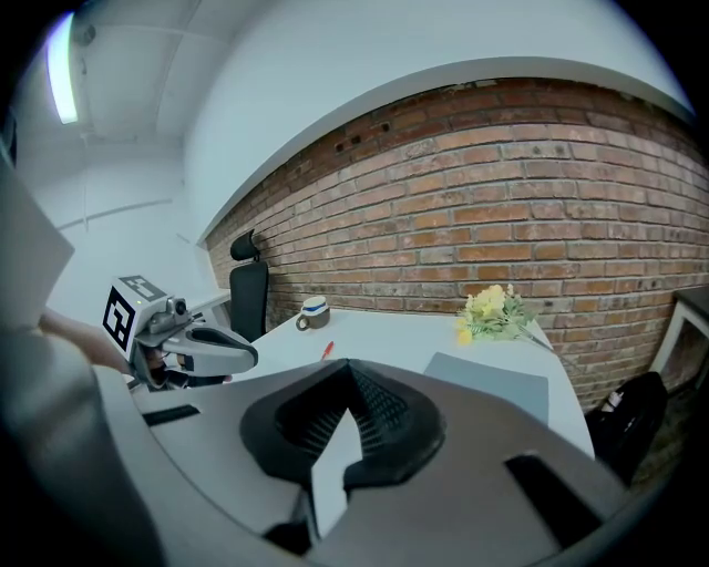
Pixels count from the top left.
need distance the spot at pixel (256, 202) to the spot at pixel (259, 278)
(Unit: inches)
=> 20.0 in
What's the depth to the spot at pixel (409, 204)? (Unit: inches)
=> 19.9 in
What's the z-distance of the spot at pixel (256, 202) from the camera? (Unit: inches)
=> 37.0 in
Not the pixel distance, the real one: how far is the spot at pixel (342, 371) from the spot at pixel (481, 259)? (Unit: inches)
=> 21.3 in
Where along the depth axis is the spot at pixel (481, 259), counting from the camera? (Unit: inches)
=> 17.2 in
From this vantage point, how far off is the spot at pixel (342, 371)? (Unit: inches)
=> 3.9 in
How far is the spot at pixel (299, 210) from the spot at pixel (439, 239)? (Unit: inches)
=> 25.1 in
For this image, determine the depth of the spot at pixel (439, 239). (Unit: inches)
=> 19.3 in
